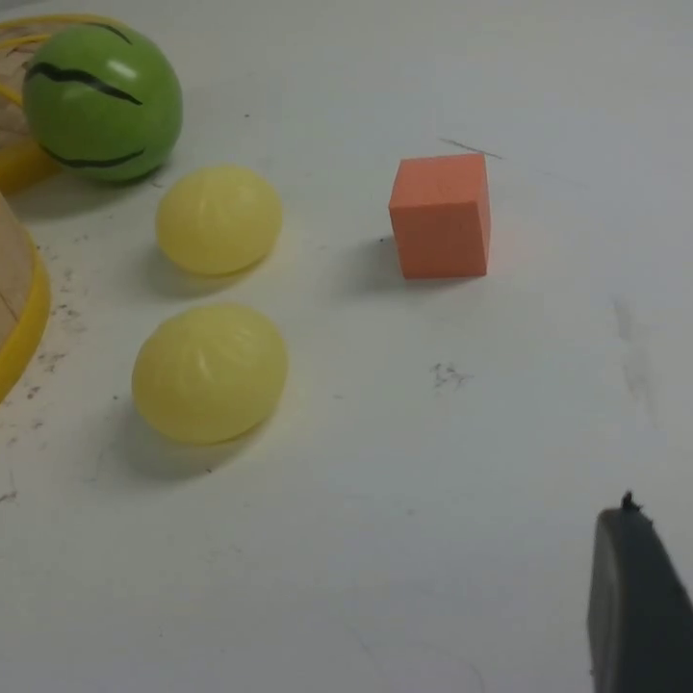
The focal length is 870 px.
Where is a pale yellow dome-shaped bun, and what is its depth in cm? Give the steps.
Pixel: (211, 359)
Endpoints: (133, 373), (286, 373)
Apparent size = 286 − 133 = 153 px
Real size ≈ 5.2 cm
Distance from the camera = focal length × real size ÷ apparent size = 870 × 5.2 ÷ 153 = 29.6 cm
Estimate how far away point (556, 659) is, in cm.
22.9
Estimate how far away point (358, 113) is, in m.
0.47
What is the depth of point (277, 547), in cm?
27.2
